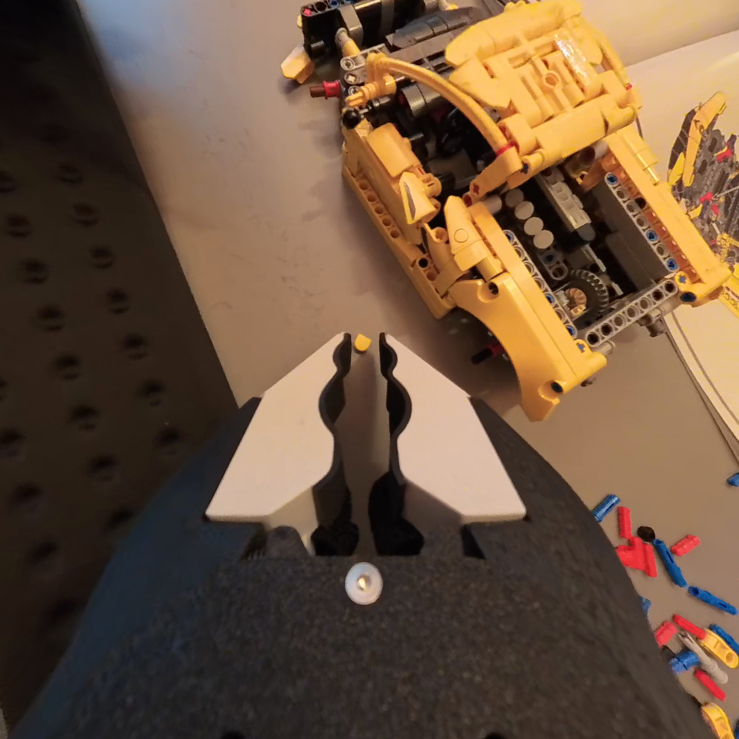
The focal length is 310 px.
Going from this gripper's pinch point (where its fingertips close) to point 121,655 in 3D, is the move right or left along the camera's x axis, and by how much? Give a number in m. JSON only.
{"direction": "left", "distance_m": 0.033}

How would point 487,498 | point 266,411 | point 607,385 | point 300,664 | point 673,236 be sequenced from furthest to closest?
point 607,385 > point 673,236 > point 266,411 > point 487,498 > point 300,664

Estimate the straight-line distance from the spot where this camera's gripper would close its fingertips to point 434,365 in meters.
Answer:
0.041

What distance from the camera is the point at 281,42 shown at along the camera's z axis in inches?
7.27

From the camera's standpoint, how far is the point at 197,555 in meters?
0.057

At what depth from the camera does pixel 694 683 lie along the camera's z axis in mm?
157

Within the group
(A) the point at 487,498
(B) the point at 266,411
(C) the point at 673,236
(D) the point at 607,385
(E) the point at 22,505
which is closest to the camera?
(A) the point at 487,498

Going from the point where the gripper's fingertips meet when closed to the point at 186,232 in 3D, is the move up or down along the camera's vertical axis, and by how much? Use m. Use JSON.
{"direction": "up", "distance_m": 0.056}

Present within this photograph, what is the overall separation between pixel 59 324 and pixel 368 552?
0.539 ft

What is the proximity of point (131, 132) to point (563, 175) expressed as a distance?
22.8cm

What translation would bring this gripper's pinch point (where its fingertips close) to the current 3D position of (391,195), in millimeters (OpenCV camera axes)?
(11, -68, -5)

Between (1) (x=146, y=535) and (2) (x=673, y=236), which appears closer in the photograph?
(1) (x=146, y=535)

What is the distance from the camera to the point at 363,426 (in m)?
0.157

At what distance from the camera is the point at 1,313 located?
12.0 centimetres

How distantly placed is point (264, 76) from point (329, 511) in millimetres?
236

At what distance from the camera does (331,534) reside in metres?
0.146

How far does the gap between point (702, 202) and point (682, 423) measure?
0.136 meters

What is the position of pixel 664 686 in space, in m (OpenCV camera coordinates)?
(0.041, 0.044, 0.043)

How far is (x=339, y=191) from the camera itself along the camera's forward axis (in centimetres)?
17.5

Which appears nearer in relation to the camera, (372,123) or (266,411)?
(266,411)

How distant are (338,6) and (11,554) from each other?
0.928ft

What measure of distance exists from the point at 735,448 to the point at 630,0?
27.4 cm

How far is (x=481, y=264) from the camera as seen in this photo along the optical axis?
129 millimetres

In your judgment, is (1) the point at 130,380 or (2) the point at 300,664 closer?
(2) the point at 300,664

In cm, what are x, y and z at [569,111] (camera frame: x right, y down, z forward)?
(7.6, -9.8, 11.8)

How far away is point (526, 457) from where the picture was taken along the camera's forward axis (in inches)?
2.99

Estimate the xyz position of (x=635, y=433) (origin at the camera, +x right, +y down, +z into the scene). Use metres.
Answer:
(0.150, 0.036, 0.175)
